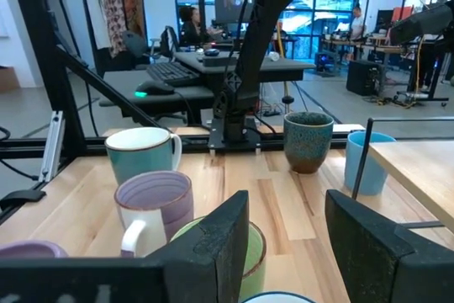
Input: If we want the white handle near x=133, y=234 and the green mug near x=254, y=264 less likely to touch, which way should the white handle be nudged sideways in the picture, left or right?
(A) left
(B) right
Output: A
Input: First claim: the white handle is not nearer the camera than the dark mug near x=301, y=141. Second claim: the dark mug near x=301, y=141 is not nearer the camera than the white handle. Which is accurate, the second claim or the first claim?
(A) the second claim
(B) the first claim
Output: A
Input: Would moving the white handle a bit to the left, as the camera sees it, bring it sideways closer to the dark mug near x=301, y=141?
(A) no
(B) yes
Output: A
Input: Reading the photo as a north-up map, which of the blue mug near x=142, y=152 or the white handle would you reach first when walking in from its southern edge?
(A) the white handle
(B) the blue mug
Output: A
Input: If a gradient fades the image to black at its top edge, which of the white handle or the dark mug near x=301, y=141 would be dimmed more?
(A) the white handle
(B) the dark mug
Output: B
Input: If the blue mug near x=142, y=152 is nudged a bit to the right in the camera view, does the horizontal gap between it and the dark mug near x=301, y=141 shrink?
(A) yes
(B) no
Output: A
